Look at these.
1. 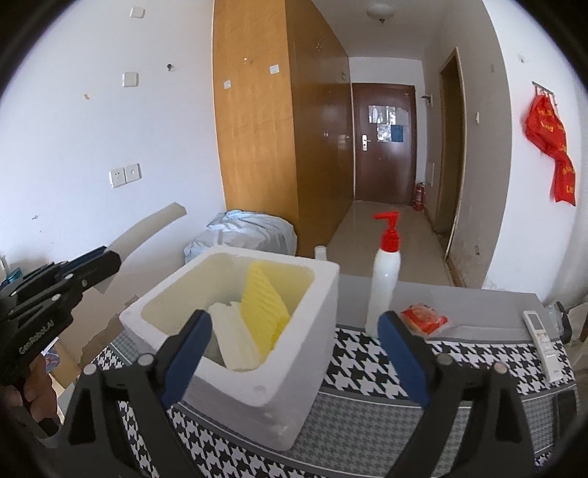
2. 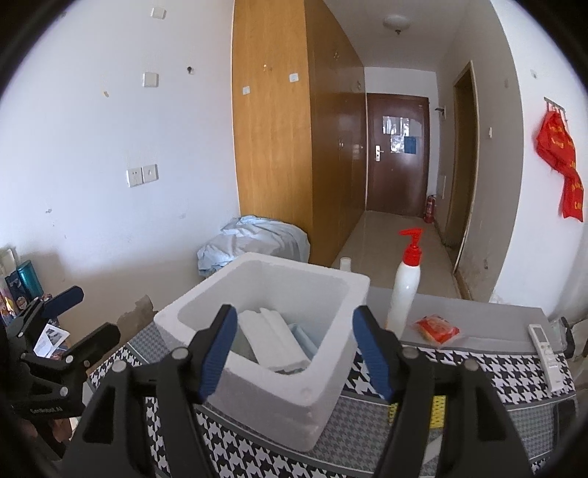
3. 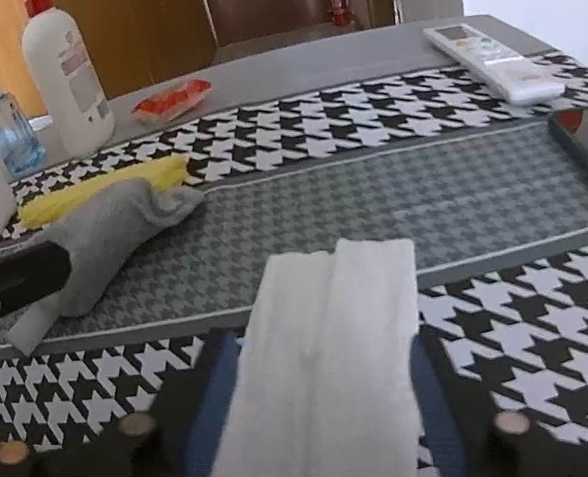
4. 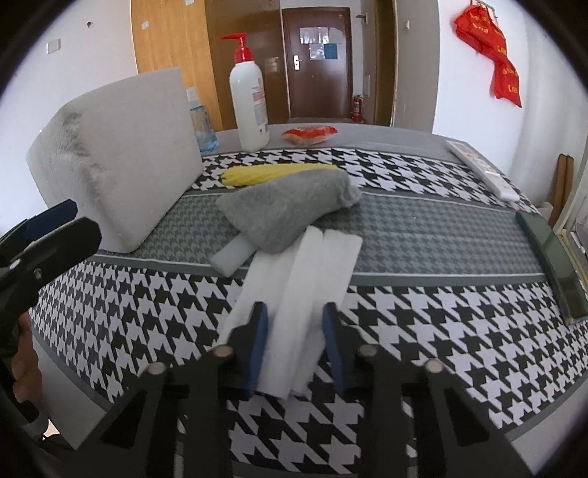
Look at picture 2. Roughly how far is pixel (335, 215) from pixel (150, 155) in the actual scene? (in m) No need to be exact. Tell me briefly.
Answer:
Around 1.6 meters.
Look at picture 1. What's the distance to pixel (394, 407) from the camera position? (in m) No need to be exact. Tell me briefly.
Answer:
Depth: 0.2 meters.
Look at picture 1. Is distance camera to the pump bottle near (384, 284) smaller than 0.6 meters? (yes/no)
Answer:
Yes.
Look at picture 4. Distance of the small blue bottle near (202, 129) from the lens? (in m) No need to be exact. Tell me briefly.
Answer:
0.3 meters.
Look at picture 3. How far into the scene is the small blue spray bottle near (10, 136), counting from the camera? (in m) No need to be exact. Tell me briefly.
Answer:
It's roughly 0.4 meters from the lens.
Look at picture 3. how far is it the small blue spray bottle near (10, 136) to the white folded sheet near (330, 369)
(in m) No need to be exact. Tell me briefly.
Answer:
Best guess: 0.4 meters.
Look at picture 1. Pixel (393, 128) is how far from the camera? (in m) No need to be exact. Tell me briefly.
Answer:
Somewhere near 2.9 meters.
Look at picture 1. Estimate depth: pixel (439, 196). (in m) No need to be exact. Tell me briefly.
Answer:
Maybe 2.2 meters.
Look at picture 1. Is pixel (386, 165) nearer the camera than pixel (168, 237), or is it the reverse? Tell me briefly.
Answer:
Pixel (168, 237) is closer to the camera.
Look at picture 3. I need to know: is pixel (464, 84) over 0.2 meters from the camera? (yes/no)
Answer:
Yes.
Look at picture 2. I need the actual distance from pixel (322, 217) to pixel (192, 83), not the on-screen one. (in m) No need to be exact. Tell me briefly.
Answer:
About 1.3 meters.
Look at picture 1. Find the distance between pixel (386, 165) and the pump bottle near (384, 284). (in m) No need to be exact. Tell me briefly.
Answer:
That's roughly 3.5 meters.
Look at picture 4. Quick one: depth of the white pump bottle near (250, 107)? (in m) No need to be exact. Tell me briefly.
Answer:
It's 0.3 meters away.
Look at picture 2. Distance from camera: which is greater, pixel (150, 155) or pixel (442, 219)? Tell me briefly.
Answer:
Pixel (442, 219).
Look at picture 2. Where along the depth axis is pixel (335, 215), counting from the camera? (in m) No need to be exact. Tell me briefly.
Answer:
It's roughly 2.0 meters from the lens.
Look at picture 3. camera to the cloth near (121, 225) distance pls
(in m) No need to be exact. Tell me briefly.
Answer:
Close to 0.2 meters.
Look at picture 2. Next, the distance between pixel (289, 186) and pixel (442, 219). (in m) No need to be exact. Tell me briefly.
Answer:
Best guess: 2.3 meters.
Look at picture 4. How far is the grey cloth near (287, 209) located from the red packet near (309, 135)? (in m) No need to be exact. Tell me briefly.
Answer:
Estimated: 0.2 meters.
